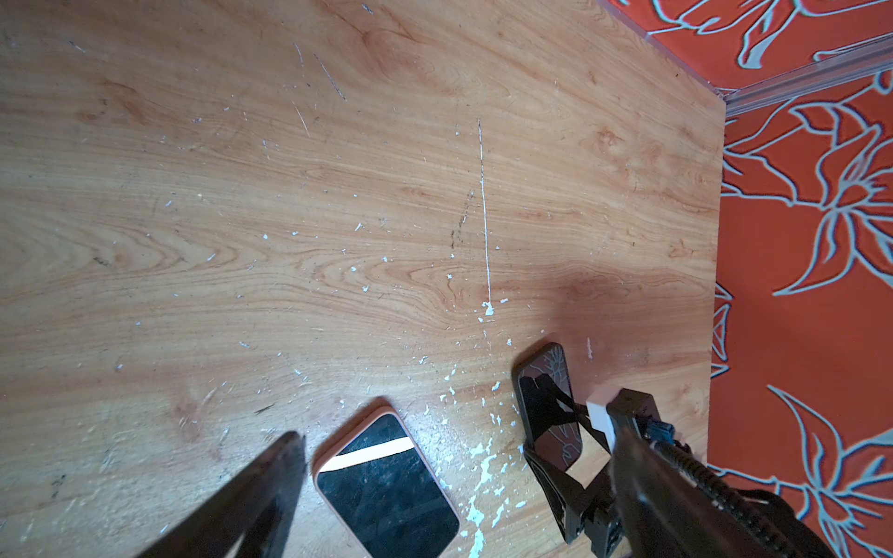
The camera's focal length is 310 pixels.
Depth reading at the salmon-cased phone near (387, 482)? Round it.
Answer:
From where the picture was taken, the salmon-cased phone near (387, 482) is about 0.26 metres away.
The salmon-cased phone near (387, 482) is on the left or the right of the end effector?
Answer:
To reach the salmon-cased phone near (387, 482), the hand has to go left.
